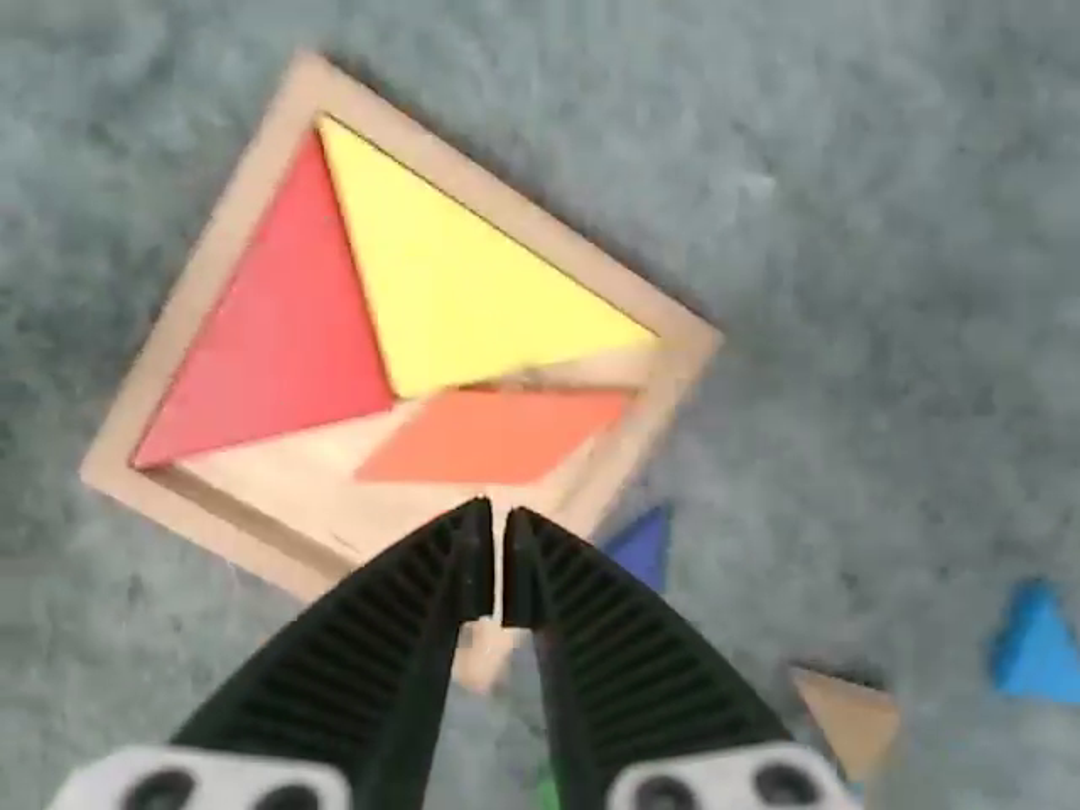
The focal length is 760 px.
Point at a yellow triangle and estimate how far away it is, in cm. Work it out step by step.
Location: (469, 307)
Edge pixels: (389, 373), (489, 225)
Apparent size = √((489 - 389)² + (373 - 225)²) = 179 px
Actual size ≈ 4.5 cm
Depth = focal length · actual size / apparent size = 760 · 4.5 / 179 = 19.1 cm
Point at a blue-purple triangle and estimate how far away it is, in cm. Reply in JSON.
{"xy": [638, 547], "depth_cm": 21.7}
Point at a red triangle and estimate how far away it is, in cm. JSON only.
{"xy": [282, 361], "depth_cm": 19.4}
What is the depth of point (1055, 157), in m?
0.20
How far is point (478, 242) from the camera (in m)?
0.19
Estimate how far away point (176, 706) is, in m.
0.23
